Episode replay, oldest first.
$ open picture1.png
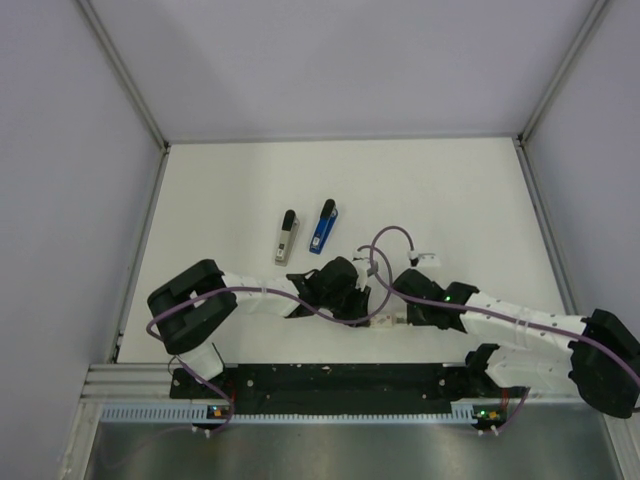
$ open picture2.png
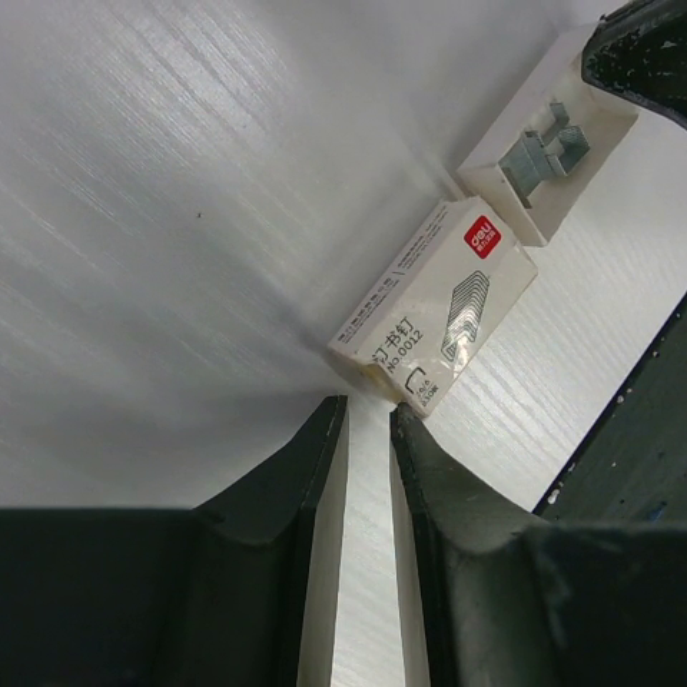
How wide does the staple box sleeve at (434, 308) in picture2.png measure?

Approx. 3.2cm

